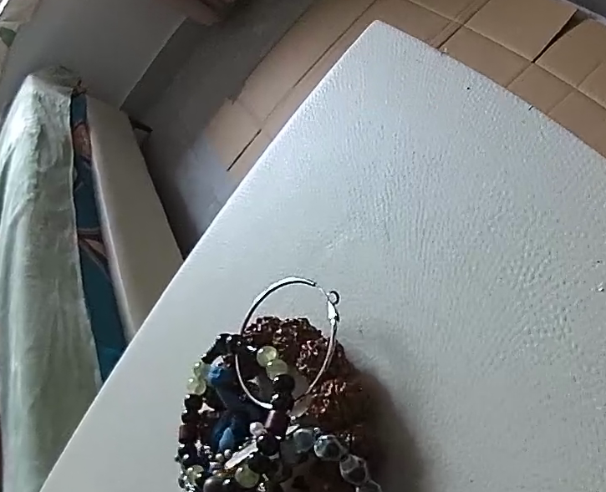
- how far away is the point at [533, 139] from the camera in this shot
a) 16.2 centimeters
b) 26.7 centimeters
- a
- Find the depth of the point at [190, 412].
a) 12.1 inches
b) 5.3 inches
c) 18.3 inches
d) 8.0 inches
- d
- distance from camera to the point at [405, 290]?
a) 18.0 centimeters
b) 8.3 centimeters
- a
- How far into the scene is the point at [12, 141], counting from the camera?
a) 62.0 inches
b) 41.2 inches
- b
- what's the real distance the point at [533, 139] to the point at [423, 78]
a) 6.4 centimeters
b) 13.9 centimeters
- a
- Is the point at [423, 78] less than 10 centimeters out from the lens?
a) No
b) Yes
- a
